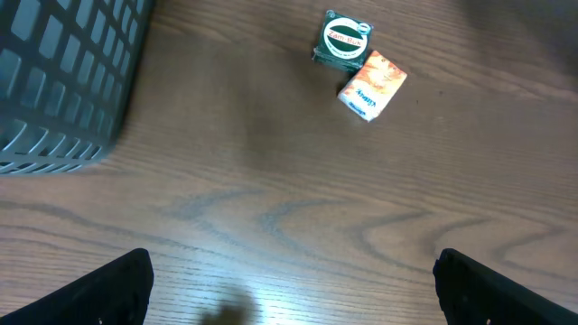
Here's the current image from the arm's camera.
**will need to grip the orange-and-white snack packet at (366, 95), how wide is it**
Approximately 0.051 meters

